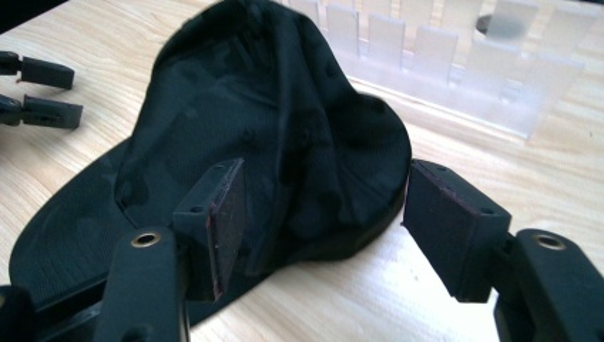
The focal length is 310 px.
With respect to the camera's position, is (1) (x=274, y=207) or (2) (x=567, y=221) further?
(2) (x=567, y=221)

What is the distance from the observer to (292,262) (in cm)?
17.5

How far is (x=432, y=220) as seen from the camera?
3.50 inches

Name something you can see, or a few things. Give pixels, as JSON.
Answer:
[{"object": "clear plastic rack", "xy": [443, 64]}, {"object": "cap", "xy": [272, 143]}]

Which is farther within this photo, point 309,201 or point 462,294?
point 309,201

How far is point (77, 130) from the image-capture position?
283 mm

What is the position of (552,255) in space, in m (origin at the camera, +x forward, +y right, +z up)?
(0.062, 0.050, -0.017)

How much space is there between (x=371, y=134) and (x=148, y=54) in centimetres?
29.1

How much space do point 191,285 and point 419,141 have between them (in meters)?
0.211

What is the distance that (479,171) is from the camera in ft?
0.727

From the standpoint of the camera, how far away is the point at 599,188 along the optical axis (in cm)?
20.6

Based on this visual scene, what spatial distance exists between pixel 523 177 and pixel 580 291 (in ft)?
0.639

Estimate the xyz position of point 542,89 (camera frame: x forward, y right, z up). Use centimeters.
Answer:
(20.4, 16.0, 5.4)

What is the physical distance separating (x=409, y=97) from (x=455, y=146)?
0.059 meters

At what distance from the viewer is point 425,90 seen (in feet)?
0.833

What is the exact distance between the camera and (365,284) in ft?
0.595

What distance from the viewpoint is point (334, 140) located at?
175 mm
